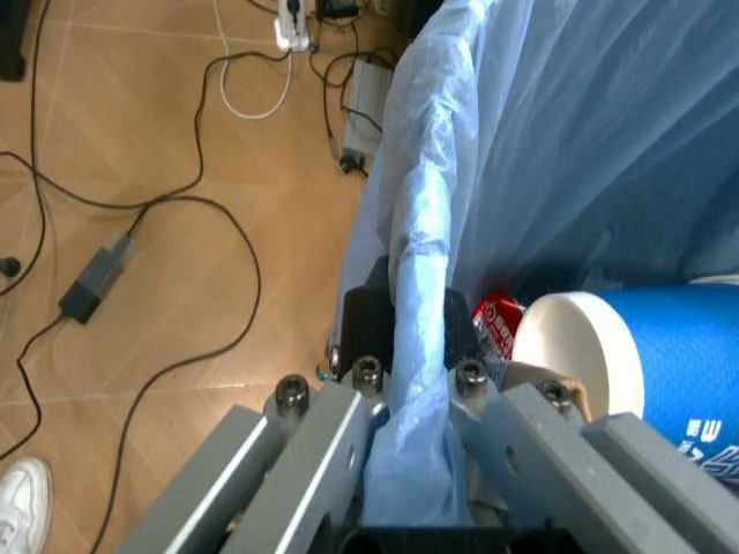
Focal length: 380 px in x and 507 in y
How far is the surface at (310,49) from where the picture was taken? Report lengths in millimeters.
Relative to the camera, the surface at (310,49) sits at a depth of 1172 mm.
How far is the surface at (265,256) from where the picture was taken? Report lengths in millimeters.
Relative to the camera, the surface at (265,256) sits at a depth of 947 mm.
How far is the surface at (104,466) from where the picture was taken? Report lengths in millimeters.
Relative to the camera, the surface at (104,466) sits at a depth of 750 mm.
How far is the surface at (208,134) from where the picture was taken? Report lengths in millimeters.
Relative to the camera, the surface at (208,134) sits at a depth of 1015 mm.
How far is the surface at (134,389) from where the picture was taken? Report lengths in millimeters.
Relative to the camera, the surface at (134,389) sits at a depth of 801 mm.
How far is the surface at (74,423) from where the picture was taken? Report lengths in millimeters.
Relative to the camera, the surface at (74,423) sits at a depth of 761 mm.
